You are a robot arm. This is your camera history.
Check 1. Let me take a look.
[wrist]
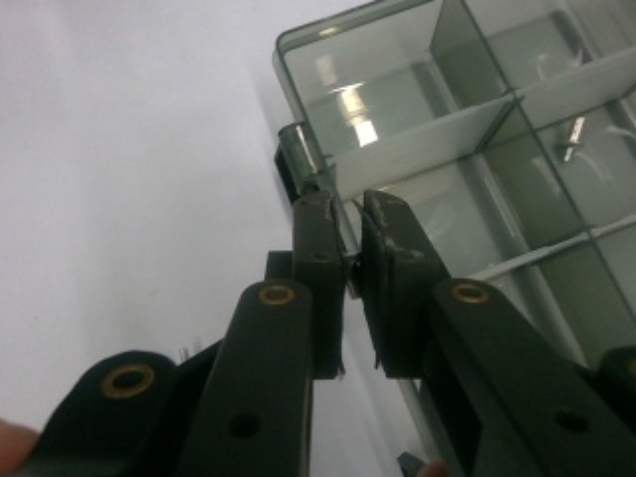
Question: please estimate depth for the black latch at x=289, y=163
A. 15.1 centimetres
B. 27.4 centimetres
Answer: A. 15.1 centimetres

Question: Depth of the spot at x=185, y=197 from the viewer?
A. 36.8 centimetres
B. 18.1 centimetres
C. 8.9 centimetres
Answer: B. 18.1 centimetres

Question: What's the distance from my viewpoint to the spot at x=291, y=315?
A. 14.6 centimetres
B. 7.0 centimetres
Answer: B. 7.0 centimetres

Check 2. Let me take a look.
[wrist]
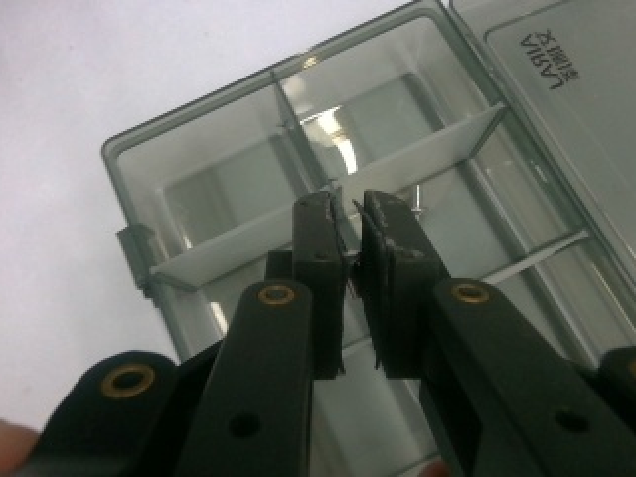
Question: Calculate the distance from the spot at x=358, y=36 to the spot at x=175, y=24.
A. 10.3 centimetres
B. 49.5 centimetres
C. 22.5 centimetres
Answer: A. 10.3 centimetres

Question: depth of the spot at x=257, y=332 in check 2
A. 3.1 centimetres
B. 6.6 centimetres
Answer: B. 6.6 centimetres

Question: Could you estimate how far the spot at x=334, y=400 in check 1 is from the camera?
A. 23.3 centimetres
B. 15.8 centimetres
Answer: B. 15.8 centimetres

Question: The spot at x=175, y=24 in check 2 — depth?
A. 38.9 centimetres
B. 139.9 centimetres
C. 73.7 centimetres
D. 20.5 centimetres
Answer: D. 20.5 centimetres

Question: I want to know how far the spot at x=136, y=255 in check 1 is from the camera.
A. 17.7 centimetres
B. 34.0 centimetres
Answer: A. 17.7 centimetres

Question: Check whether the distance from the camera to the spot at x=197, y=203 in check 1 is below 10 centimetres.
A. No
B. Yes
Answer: A. No

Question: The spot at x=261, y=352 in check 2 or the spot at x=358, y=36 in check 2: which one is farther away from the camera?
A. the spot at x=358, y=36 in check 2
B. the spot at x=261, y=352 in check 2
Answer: A. the spot at x=358, y=36 in check 2

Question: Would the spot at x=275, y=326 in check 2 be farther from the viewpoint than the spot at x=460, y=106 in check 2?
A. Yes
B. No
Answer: B. No

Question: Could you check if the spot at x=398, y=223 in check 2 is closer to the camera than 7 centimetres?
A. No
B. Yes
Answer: A. No

